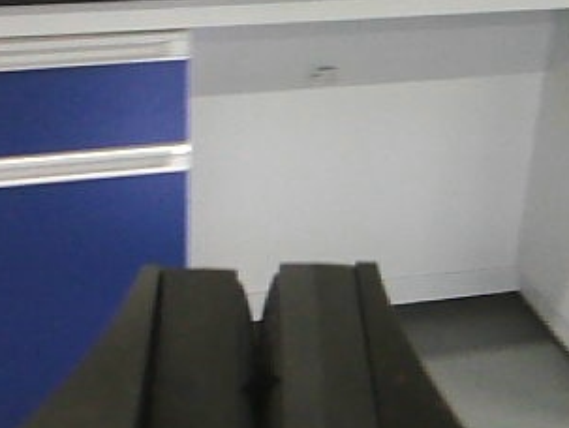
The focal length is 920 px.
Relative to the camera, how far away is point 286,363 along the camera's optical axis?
3.70 inches

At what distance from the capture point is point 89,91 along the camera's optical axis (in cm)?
105.6

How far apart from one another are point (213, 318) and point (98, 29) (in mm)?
948

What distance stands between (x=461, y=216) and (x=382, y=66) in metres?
0.350

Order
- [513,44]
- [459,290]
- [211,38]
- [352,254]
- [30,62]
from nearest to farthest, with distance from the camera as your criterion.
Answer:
1. [30,62]
2. [211,38]
3. [513,44]
4. [352,254]
5. [459,290]

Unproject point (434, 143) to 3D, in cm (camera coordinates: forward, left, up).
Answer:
(161.2, -26.3, 12.3)

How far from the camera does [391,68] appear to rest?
1516 mm

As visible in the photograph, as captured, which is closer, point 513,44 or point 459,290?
point 513,44

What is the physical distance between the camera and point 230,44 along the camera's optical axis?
1424mm

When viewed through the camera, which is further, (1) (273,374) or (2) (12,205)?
(2) (12,205)

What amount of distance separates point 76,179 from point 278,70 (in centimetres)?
47.7

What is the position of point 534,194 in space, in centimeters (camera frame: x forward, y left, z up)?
(167.9, -44.9, 3.8)

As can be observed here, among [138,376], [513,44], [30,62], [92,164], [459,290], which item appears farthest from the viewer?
[459,290]

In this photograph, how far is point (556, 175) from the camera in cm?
159.2

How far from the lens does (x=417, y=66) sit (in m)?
1.528

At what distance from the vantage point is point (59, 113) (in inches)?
41.71

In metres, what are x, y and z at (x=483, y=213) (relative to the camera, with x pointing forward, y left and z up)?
(1.710, -0.365, 0.004)

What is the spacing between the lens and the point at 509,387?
1607mm

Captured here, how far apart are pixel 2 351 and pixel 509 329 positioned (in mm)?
962

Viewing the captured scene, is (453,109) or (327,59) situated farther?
(453,109)

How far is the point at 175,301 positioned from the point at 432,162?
154.7 cm

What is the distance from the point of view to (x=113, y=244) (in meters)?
1.153

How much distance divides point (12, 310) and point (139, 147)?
26.3 cm
